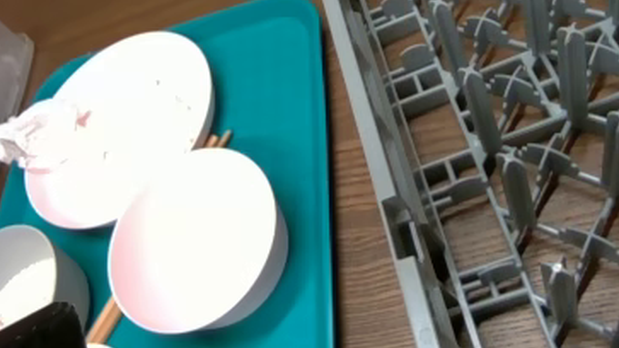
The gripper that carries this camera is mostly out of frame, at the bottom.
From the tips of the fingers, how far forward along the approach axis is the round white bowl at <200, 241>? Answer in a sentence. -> Depth-wise, along the approach, the round white bowl at <200, 241> lies in front of the fingers by 0.242 meters.
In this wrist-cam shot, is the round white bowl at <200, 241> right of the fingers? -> no
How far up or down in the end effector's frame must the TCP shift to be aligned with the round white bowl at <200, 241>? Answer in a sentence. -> For the arm to point straight at the round white bowl at <200, 241>, its up/down shift in the gripper's own frame is 0.156 meters down.
